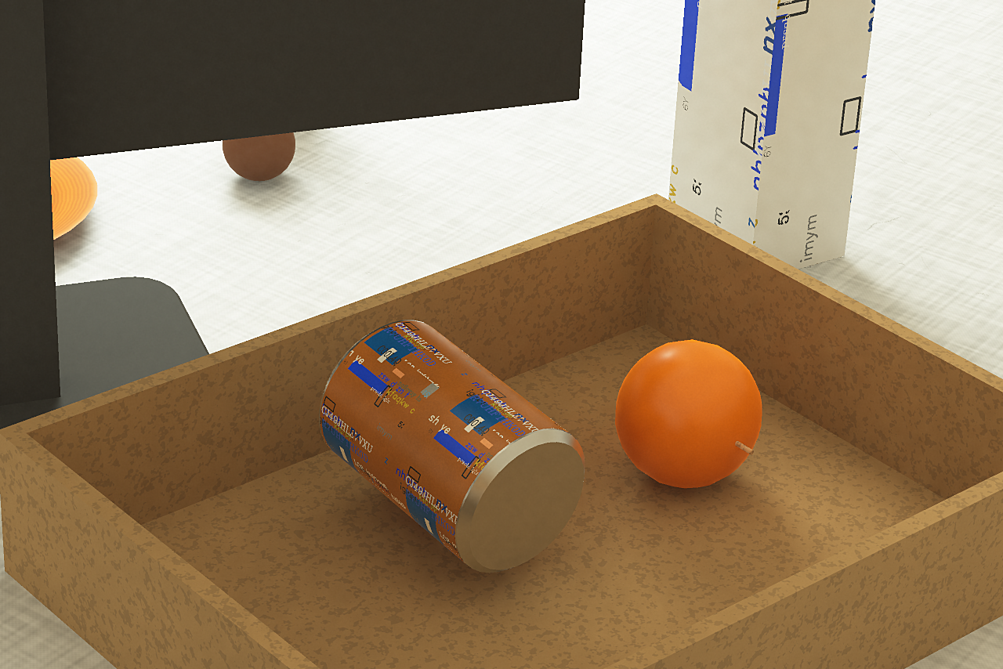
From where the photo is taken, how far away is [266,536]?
1236 millimetres

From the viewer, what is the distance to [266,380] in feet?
4.12

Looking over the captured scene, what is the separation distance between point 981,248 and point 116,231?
0.49 metres

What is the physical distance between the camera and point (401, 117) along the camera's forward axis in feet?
4.41

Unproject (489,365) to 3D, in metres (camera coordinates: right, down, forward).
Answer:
(-0.006, 0.016, 1.356)

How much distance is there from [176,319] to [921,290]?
0.41 m

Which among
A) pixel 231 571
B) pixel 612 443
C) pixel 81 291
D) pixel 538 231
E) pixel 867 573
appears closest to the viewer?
pixel 867 573

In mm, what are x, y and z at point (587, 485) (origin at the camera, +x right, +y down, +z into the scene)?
(42, 73, 1286)

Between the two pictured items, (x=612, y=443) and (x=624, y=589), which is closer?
(x=624, y=589)

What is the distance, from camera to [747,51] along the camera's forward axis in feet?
4.68

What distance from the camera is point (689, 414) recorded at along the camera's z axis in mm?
1244

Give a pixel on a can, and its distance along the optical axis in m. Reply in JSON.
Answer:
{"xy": [452, 446], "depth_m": 1.163}

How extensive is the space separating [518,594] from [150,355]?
267 millimetres

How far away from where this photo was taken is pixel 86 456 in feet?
3.94

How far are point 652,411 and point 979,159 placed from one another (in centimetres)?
46.4

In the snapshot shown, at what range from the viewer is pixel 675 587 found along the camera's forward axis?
3.985ft

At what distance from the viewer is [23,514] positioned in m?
1.18

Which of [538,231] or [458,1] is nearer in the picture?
[458,1]
